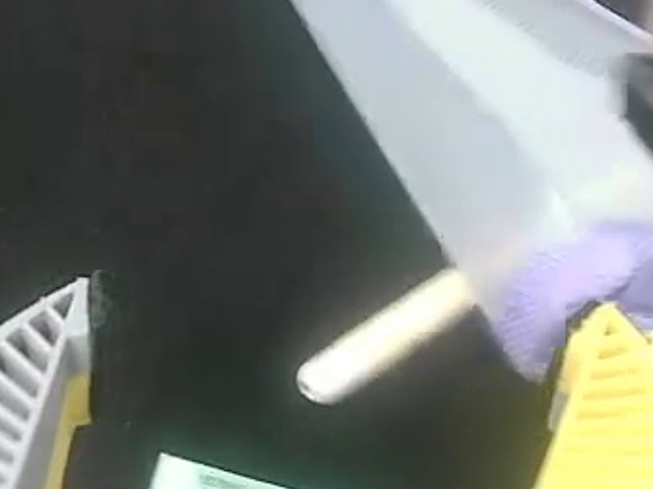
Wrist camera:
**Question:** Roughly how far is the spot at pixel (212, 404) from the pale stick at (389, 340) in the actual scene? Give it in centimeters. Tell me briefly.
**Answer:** distance from the spot at pixel (212, 404) to the pale stick at (389, 340) is roughly 5.6 cm

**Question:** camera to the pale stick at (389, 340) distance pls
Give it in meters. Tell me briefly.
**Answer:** The camera sees the pale stick at (389, 340) at a depth of 0.266 m.

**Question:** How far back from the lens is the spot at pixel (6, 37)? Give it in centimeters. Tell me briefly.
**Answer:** The spot at pixel (6, 37) appears at a camera distance of 29.8 cm.

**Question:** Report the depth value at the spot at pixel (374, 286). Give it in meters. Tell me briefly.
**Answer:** Looking through the camera, the spot at pixel (374, 286) is about 0.276 m away.

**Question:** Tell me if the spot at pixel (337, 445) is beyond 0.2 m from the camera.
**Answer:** yep

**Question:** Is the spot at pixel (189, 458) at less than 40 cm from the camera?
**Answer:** yep

